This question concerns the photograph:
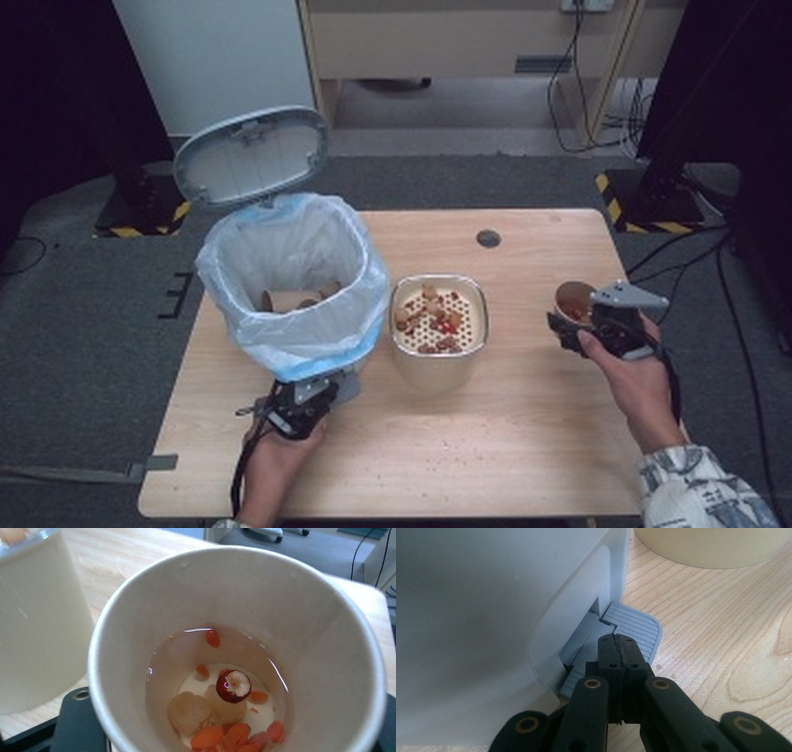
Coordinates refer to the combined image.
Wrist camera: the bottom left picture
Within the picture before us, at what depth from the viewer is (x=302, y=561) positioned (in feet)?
5.040

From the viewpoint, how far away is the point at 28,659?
5.87 inches

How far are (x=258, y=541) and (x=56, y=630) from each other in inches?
72.95

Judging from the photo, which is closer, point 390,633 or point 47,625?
point 47,625

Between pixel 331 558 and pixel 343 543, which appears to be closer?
pixel 331 558

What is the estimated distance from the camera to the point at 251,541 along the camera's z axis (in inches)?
66.75

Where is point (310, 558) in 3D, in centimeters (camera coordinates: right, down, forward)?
(87.8, -63.5, 156.9)

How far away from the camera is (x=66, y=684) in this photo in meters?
0.193

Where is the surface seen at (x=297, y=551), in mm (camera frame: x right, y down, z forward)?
(802, -708, 1620)

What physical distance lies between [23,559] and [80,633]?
0.082m

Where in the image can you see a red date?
[232, 685]

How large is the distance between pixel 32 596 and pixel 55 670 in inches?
2.77

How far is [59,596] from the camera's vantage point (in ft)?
0.505

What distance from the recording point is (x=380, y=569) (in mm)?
1266

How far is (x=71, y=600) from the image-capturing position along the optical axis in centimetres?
16.9

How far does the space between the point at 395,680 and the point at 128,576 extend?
1.231 ft

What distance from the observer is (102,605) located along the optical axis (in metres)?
0.277

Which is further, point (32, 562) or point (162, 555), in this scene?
point (162, 555)
